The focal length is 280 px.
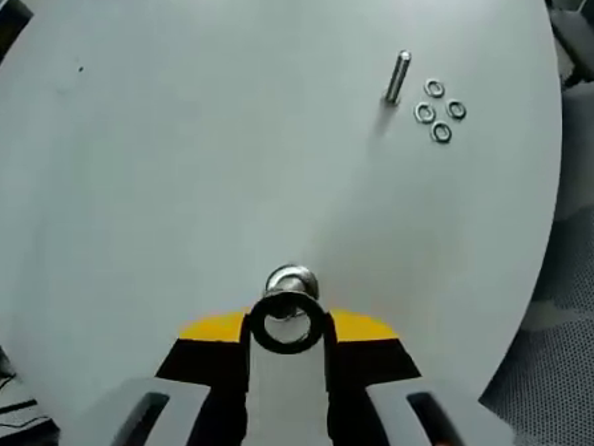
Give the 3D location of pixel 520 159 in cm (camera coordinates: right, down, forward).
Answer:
(20.5, -5.0, 19.2)

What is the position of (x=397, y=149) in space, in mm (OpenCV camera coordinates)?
(80, -56, 206)

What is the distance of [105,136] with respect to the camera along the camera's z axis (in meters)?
0.240

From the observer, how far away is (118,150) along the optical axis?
0.773ft

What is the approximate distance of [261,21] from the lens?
0.235 meters

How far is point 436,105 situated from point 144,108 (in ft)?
0.919

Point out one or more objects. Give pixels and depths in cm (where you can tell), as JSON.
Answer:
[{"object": "washer", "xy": [285, 325], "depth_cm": 20.2}, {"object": "stud", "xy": [290, 284]}]

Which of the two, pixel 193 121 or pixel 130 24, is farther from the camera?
pixel 130 24

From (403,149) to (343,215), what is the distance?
72mm

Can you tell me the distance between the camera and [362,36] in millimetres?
220

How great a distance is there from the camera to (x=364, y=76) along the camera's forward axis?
0.706 ft

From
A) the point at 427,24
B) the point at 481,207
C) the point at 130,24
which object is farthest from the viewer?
the point at 130,24

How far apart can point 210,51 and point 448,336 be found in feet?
1.117

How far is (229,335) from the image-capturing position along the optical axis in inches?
3.42

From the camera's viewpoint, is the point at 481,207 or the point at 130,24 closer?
the point at 481,207

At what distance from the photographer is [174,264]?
0.216 m

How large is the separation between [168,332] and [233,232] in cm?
10.7

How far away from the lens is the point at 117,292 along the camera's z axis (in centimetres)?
22.0
